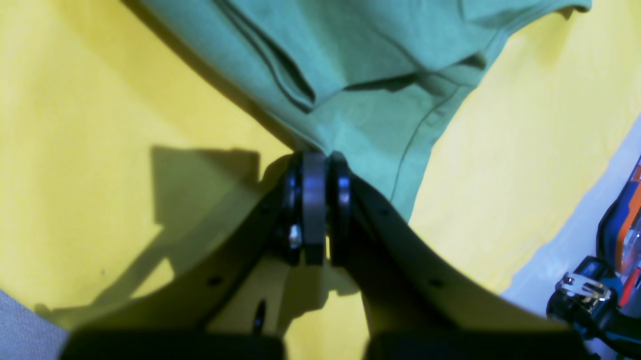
Less than 24 centimetres from the camera: is that where the spot at (178, 93) is? (Y/N)
Answer:
Y
For my depth test, please say which of the spot at (585, 298) and the spot at (484, 255) is the farther object. Reply in plain English.
Answer:
Between the spot at (585, 298) and the spot at (484, 255), the greater distance from the camera belongs to the spot at (585, 298).
Checking: how far is the spot at (233, 194) from my camera right now? Reply in plain English.
Answer:
The spot at (233, 194) appears at a camera distance of 12.3 centimetres.
How far away from the viewer does the spot at (581, 256) sit? Reply in plain English.
Answer:
The distance between the lens and the spot at (581, 256) is 31.5 centimetres.
Can you estimate how far the spot at (484, 255) is from the spot at (233, 194)? Reply in plain English.
Answer:
The distance from the spot at (233, 194) to the spot at (484, 255) is 20.9 centimetres.
